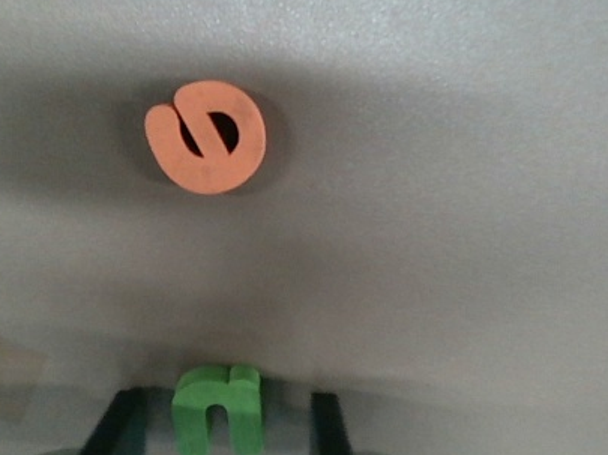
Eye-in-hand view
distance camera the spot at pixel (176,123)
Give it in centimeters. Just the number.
12.7
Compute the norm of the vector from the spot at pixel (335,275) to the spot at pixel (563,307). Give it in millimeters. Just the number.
61
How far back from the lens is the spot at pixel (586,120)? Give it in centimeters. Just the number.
14.2
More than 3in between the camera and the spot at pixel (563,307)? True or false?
True.
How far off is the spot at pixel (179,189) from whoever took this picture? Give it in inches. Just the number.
5.5
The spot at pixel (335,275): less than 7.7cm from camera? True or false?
False.
